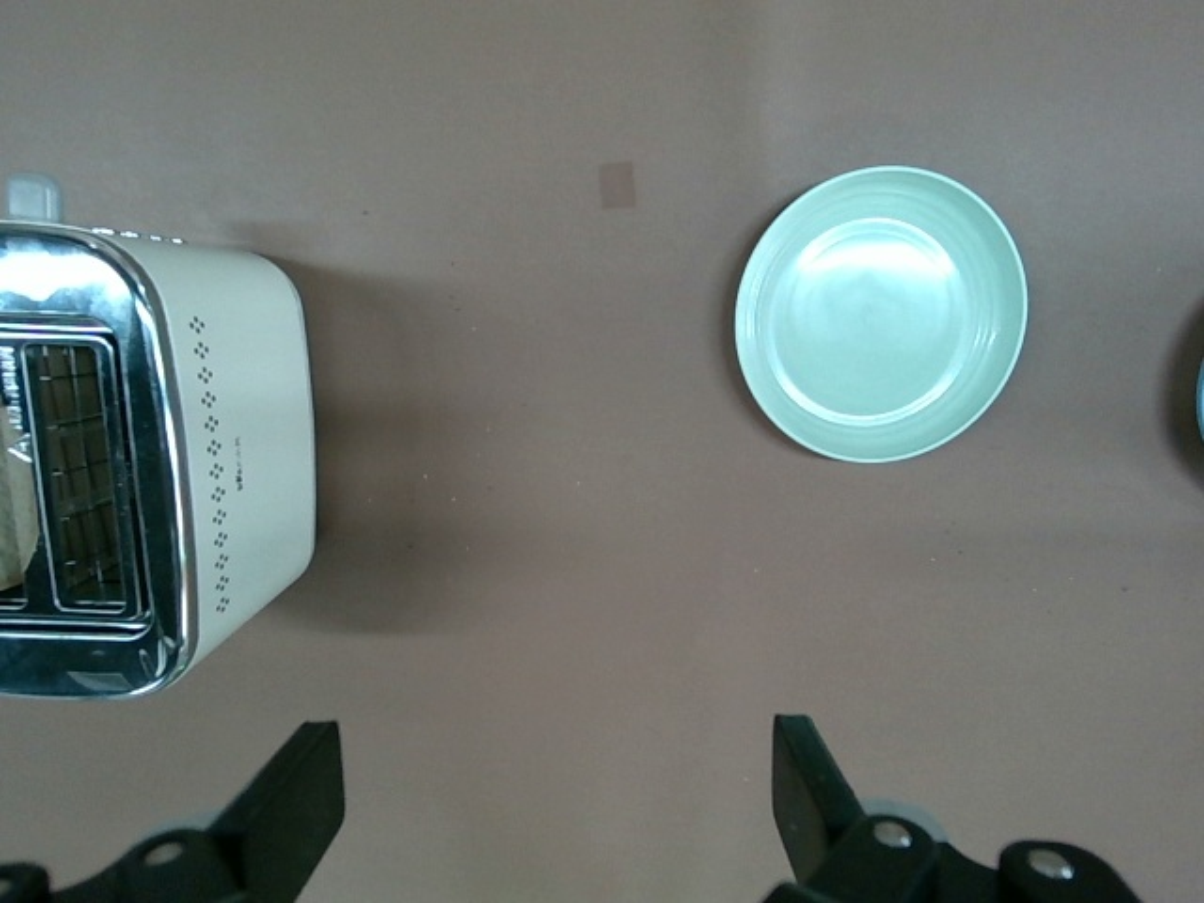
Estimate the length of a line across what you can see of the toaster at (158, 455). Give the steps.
Actual size ≈ 24.6 cm
Edges: (158, 236), (158, 689)
Size in pixels = 689 - 236 = 453 px
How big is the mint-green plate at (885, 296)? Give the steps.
Actual size ≈ 19.8 cm
Edges: (881, 168), (881, 461)
Size in pixels = 461 - 168 = 293 px
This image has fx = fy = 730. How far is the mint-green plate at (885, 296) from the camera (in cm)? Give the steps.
Distance from the camera = focal length × actual size / size in pixels = 730 × 19.8 / 293 = 49.3 cm
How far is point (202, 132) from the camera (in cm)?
49.9
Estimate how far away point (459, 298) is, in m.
0.519
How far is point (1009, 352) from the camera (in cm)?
50.0
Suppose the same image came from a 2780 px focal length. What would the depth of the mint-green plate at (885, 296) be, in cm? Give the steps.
Distance from the camera = focal length × actual size / size in pixels = 2780 × 19.8 / 293 = 187.9 cm
